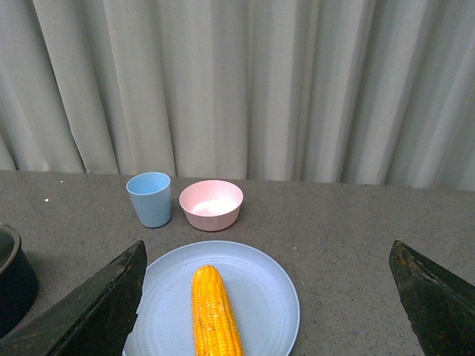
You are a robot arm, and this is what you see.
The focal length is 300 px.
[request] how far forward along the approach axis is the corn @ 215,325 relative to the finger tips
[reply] 0.126 metres.
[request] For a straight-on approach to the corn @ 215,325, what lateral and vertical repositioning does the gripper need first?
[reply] Left 0.033 metres; down 0.231 metres.
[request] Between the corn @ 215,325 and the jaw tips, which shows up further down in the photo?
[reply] The corn @ 215,325.
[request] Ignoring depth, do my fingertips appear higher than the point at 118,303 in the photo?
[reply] Yes.
